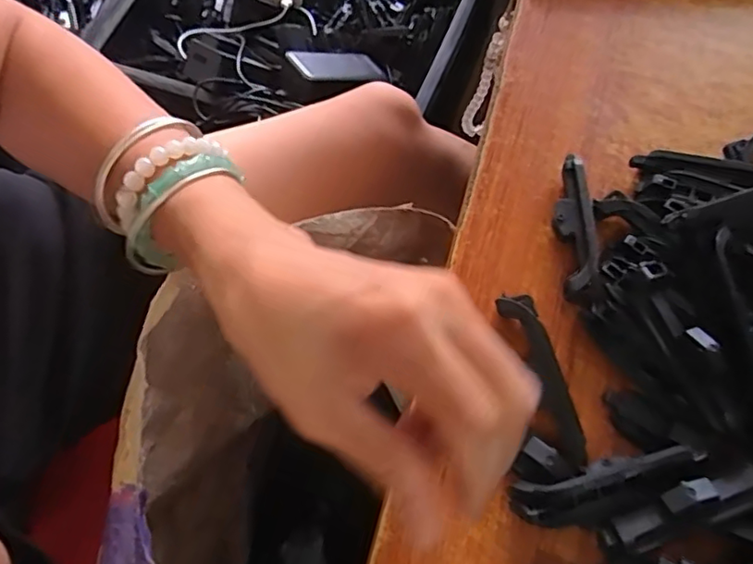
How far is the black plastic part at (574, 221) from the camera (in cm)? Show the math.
Edges: (565, 159), (588, 302)
True size ~ 7.0 cm
Size in the image = sqrt((588 - 565)**2 + (302 - 159)**2) = 145 px
Focal length ~ 590 px
Distance = focal length * true size / size in the image = 590 * 7.0 / 145 = 28.5 cm
